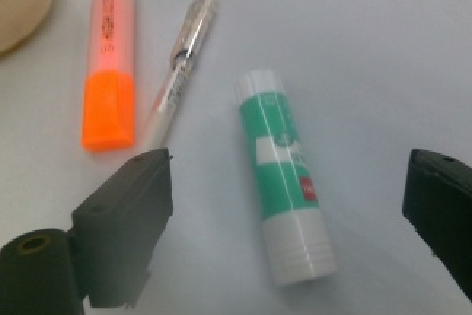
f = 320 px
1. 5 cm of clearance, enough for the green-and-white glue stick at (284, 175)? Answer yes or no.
Yes.
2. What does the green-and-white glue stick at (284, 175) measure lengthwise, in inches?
3.7
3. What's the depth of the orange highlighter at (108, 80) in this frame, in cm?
16.4
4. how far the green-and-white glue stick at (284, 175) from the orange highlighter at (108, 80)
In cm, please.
10.5
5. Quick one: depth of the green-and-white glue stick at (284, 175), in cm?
13.0
